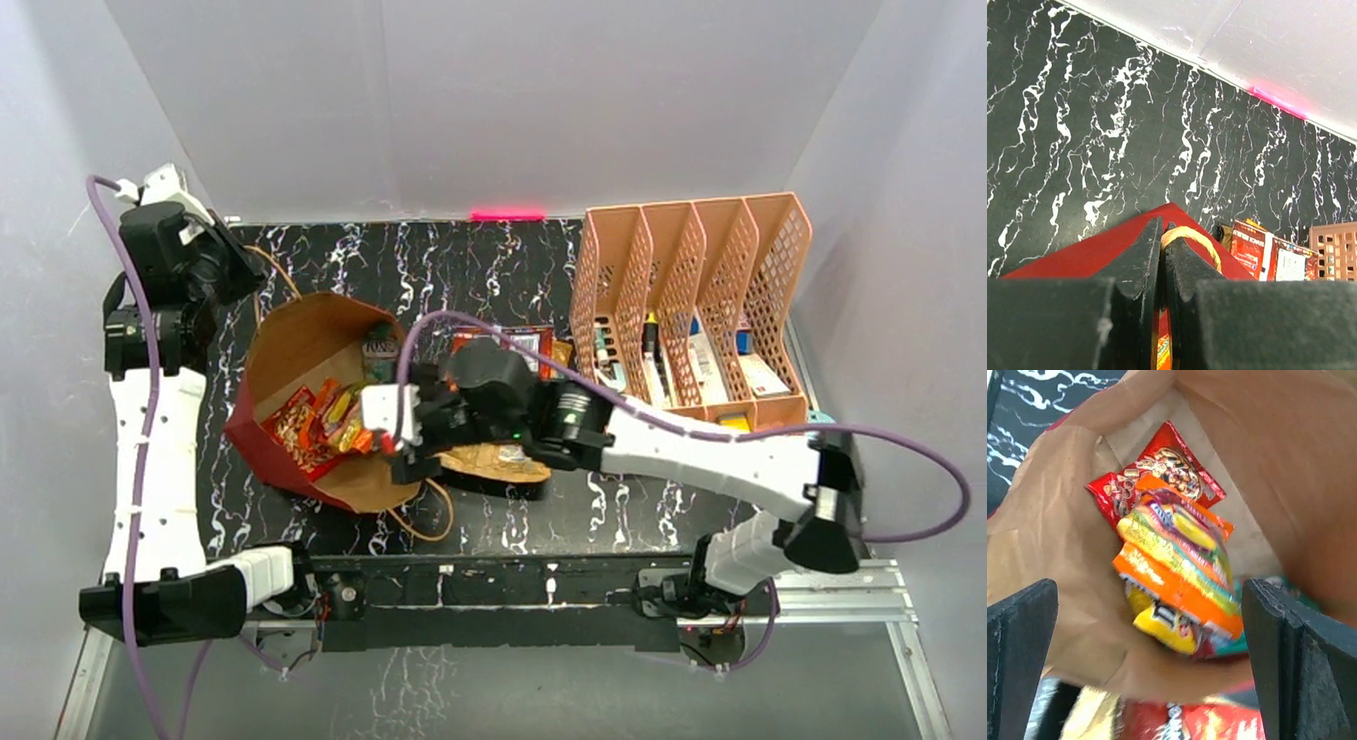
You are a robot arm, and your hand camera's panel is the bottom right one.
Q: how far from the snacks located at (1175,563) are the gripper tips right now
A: I'd put it at 18.1 centimeters.
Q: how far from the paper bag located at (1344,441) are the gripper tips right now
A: I'd put it at 22.8 centimeters.
